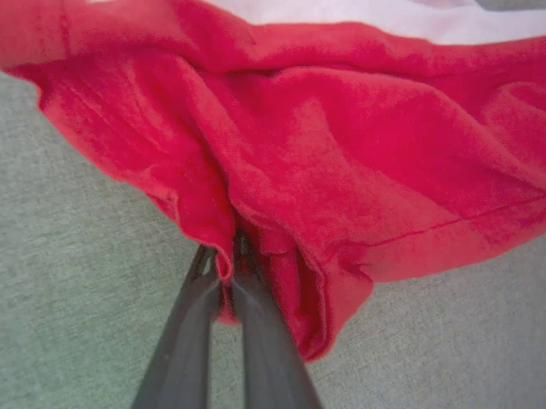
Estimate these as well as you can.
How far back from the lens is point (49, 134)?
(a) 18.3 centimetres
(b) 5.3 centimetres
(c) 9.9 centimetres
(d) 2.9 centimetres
(c)

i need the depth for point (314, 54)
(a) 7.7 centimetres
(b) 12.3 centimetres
(b)

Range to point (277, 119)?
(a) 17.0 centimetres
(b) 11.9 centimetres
(b)

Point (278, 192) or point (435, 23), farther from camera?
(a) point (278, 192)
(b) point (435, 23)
(b)

